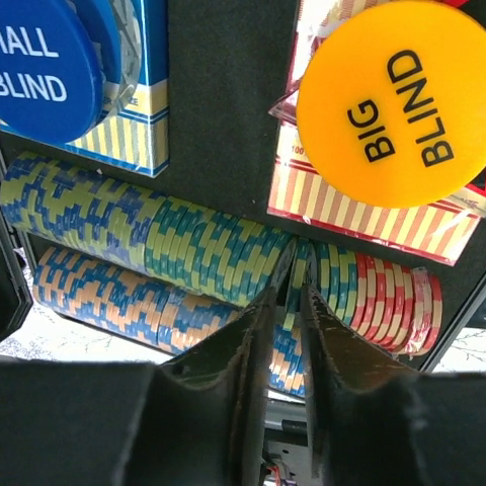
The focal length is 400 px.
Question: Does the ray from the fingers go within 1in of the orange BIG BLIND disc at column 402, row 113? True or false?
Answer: false

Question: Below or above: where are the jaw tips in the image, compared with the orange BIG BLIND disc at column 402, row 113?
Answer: below

